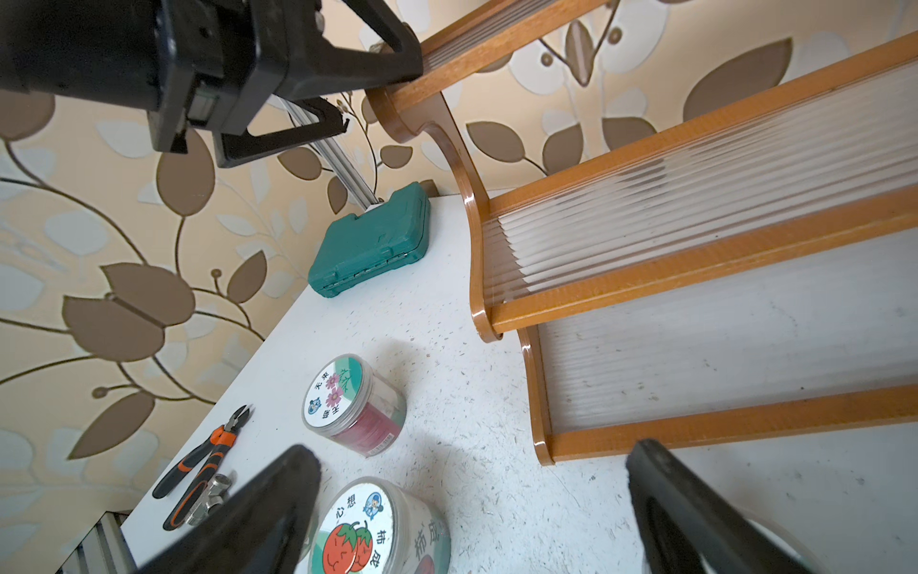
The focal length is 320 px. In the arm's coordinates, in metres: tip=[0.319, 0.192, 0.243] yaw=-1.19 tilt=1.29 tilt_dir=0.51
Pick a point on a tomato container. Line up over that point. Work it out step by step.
Tomato container: at (368, 531)
Where the gripper would land: (597, 569)
Offset right in the picture ≈ -0.151 m
Offset up in the picture ≈ 0.017 m
Picture right, in the arm's axes = (cos(yaw), sin(yaw)) = (cos(-1.19), sin(-1.19)) = (0.372, -0.928)
Picture up, in the arm's axes = (-sin(yaw), cos(yaw)) = (0.928, 0.372)
Move = offset right * picture right + offset up * picture up = -0.151 * (0.372, -0.928) + 0.017 * (0.928, 0.372) = (-0.040, 0.146) m
Goal = tip + move = (0.319, 0.192) + (-0.040, 0.146) = (0.279, 0.338) m
Distance to move = sqrt((-0.040)^2 + 0.146^2) = 0.151 m
Already lined up (within 0.02 m)? 0.151 >= 0.02, so no
